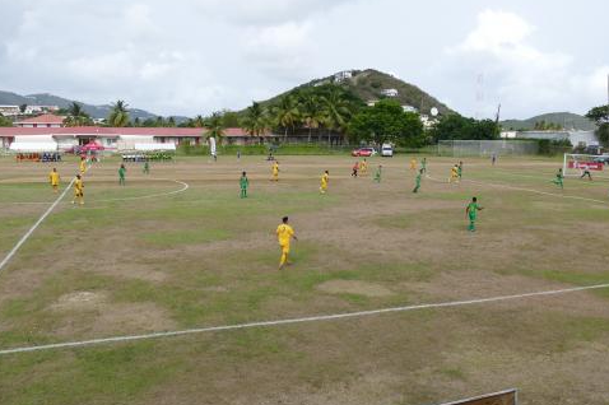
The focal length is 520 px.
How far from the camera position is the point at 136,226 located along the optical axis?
73.5 ft

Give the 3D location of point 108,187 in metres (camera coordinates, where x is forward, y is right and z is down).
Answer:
(36.80, -13.72, -1.03)

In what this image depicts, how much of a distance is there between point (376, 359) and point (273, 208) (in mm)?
18714

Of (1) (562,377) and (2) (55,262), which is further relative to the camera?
(2) (55,262)

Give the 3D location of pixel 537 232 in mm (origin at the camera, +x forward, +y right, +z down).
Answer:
(22013, 9903, 1276)

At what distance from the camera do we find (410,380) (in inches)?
348

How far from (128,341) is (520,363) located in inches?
295

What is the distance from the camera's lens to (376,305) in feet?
41.4

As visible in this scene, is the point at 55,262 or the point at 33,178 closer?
the point at 55,262

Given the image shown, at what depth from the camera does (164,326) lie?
11174 millimetres

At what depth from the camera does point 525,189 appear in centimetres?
3918

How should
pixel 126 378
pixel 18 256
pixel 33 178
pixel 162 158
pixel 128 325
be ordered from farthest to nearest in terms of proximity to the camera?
1. pixel 162 158
2. pixel 33 178
3. pixel 18 256
4. pixel 128 325
5. pixel 126 378

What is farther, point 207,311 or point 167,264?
point 167,264

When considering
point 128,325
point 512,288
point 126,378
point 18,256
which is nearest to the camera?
point 126,378

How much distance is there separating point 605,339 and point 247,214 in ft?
57.9

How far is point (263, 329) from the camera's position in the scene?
11.0 metres

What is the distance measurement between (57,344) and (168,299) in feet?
9.92

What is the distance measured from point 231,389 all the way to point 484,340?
527 cm

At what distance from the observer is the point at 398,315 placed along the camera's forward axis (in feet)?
39.1

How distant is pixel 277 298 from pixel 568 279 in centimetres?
858

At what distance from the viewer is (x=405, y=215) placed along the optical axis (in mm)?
25859

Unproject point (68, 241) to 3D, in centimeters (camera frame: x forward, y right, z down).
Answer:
(1942, -873, 144)

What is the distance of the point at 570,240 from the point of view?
20.5m
